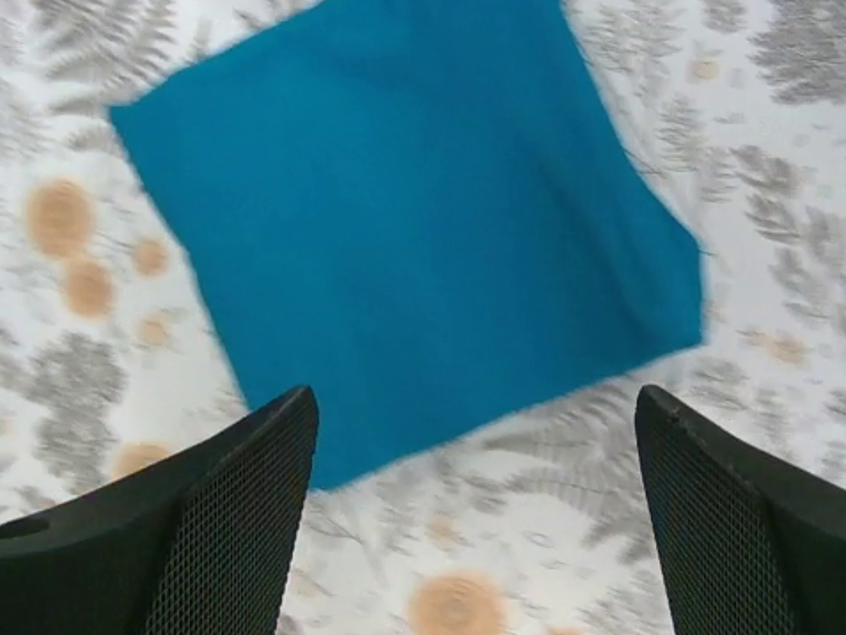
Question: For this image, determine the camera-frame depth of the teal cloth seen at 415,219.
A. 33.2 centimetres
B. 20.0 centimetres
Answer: A

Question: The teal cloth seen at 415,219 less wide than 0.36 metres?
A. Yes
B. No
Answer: A

